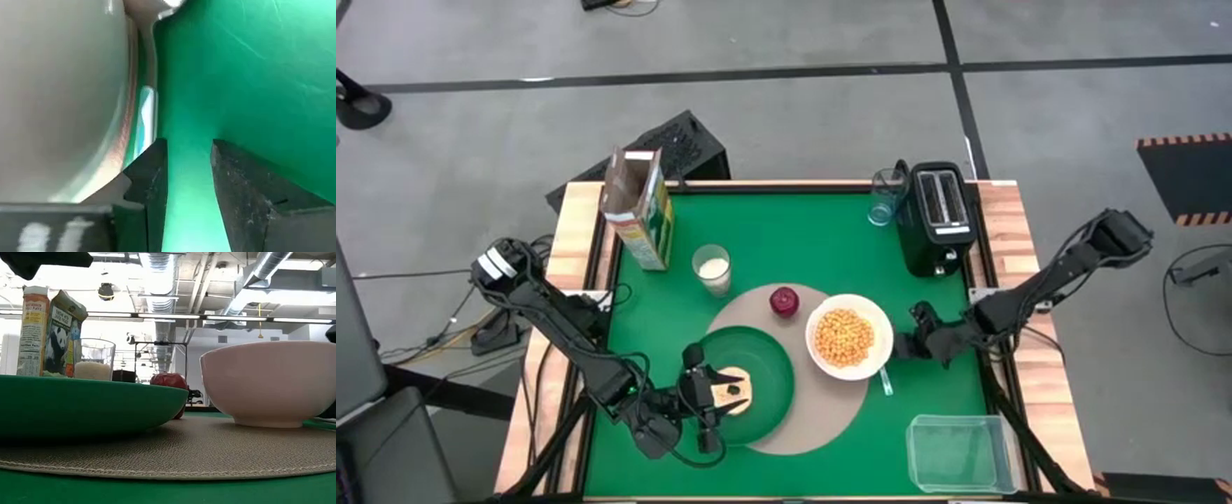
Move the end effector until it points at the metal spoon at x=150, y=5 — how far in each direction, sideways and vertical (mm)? left by 17, up by 56
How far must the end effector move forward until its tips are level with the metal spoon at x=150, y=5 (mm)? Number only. 18
